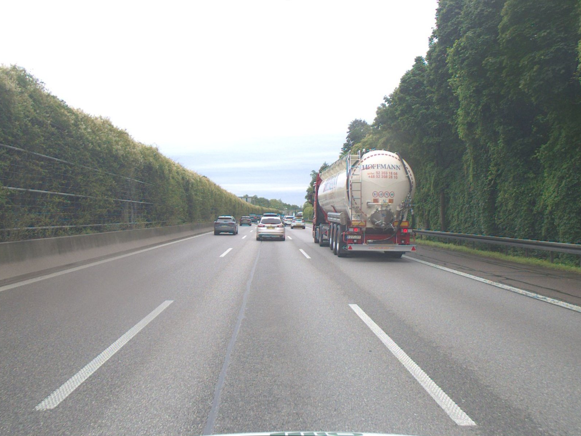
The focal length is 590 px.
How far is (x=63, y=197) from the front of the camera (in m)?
18.8

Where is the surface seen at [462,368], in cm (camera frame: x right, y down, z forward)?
(176, 147, 602)

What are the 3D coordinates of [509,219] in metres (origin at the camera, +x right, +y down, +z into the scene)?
(9.60, 0.07, 25.83)

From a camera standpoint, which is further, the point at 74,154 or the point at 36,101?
the point at 74,154

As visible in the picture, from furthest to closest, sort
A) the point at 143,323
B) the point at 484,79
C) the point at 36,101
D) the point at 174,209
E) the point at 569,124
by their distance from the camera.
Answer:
the point at 174,209 > the point at 484,79 > the point at 569,124 > the point at 36,101 > the point at 143,323

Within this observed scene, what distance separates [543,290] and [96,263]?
497 inches

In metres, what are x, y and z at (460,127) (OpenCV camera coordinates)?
(7.91, -3.99, 27.26)

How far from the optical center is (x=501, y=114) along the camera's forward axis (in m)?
24.4

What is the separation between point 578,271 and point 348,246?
297 inches

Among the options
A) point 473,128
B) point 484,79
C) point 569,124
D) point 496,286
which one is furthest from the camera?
point 473,128

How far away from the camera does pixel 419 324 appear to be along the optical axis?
8423mm

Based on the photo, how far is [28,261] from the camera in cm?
1416

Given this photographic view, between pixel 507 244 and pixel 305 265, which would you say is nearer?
pixel 305 265

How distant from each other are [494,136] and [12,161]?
19.9 m

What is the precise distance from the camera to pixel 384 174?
1930cm

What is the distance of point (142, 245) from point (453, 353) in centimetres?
2145

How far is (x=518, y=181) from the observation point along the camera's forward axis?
25322mm

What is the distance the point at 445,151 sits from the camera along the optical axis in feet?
128

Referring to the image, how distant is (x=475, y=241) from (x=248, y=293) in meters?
19.9

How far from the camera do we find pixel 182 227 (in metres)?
39.7

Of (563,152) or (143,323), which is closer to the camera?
(143,323)

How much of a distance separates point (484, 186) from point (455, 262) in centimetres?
1061

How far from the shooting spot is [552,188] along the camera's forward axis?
22243 millimetres
